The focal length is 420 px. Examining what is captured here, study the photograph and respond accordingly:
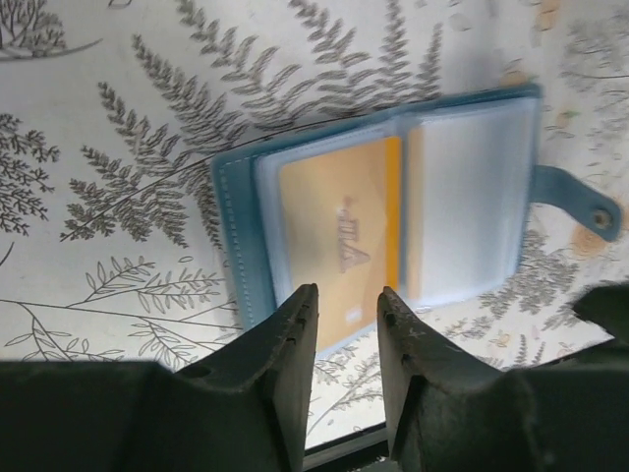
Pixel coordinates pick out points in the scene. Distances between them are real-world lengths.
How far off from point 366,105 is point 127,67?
84mm

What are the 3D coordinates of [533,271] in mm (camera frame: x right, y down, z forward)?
(134, 22, 247)

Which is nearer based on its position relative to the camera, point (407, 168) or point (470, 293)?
point (407, 168)

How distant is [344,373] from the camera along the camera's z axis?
0.226 m

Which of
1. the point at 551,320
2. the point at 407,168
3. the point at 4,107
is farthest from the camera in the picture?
the point at 551,320

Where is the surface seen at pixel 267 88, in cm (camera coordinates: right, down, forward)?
(-1.6, -5.2, 15.3)

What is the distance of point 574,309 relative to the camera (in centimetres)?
14.7

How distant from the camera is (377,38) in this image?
15.8cm

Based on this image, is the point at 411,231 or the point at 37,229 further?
the point at 411,231

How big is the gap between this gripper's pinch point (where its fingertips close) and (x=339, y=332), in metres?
0.047

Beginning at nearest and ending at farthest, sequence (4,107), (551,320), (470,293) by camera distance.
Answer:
(4,107) < (470,293) < (551,320)

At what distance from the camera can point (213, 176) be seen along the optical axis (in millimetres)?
155

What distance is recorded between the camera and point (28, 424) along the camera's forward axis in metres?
0.033

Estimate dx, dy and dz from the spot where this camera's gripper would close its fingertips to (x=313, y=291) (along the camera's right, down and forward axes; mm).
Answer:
(-11, -3, -14)

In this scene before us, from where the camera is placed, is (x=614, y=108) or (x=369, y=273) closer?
(x=369, y=273)

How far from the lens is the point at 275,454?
7.2 centimetres

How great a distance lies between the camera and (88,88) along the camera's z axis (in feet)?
0.444

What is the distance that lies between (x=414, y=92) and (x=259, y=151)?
0.069 m

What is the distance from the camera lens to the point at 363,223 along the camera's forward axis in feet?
0.577

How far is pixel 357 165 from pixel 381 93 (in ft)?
0.101

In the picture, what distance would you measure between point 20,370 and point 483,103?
188 millimetres

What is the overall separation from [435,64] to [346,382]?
165 mm

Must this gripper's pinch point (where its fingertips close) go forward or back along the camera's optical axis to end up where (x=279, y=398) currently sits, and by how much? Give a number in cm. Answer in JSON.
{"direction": "back", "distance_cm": 7.6}

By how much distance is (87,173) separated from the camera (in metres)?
0.145

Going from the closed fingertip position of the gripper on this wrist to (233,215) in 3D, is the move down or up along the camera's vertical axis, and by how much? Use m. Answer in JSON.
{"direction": "up", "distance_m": 0.028}

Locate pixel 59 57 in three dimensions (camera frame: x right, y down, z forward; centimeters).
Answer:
(-7.4, -5.2, 13.0)

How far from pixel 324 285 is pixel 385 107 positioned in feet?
0.254
